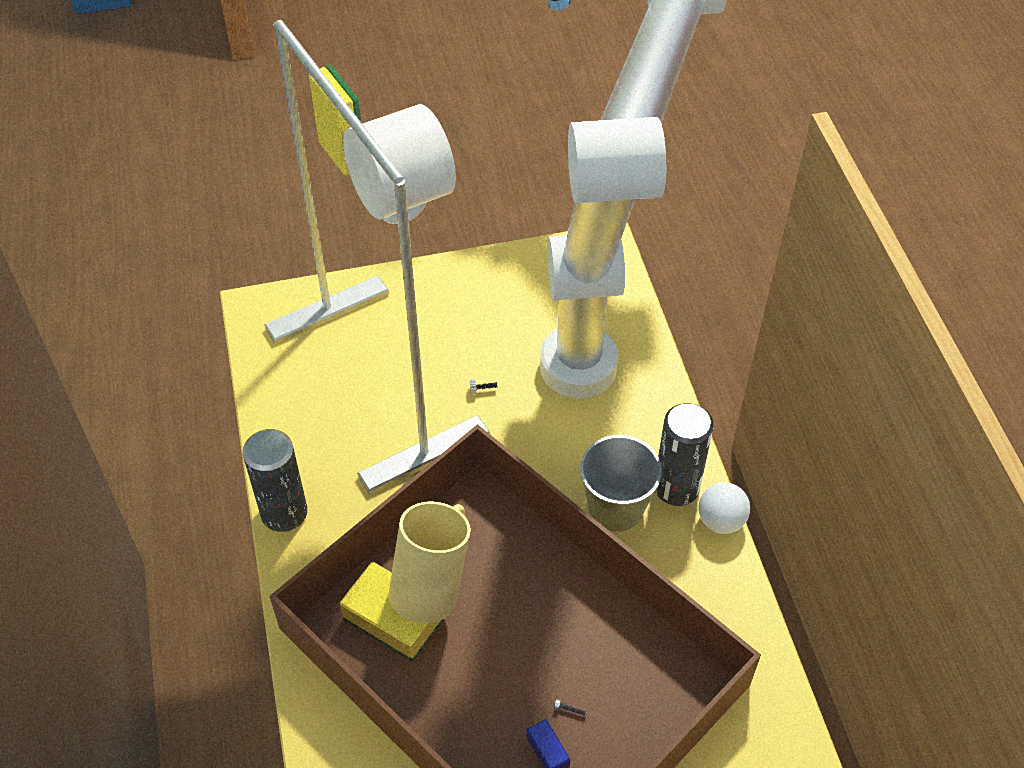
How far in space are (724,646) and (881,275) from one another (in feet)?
1.70

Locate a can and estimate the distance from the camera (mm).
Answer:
(275,479), 1395 mm

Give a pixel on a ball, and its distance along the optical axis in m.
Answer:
(724, 508), 1.443 m

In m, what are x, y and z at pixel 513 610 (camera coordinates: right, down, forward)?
(0.002, 0.244, 1.424)

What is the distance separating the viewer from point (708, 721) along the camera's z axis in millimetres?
1314

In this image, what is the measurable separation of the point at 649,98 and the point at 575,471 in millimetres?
482

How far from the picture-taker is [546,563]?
1458 mm

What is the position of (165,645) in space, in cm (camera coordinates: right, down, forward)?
(-54.9, 41.5, 209.9)

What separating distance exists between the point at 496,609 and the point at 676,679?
20.4cm

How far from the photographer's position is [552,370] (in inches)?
62.12

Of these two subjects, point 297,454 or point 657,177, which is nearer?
point 657,177

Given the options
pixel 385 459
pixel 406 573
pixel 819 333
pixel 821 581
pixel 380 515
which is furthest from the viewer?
pixel 821 581

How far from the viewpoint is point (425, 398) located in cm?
159.6

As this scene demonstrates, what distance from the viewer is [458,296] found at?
1.69 m

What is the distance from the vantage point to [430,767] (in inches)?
50.68

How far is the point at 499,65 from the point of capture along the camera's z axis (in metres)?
2.93

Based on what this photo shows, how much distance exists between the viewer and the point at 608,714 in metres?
1.35

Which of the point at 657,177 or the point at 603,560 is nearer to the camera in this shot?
the point at 657,177

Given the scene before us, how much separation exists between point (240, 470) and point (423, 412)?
917 mm
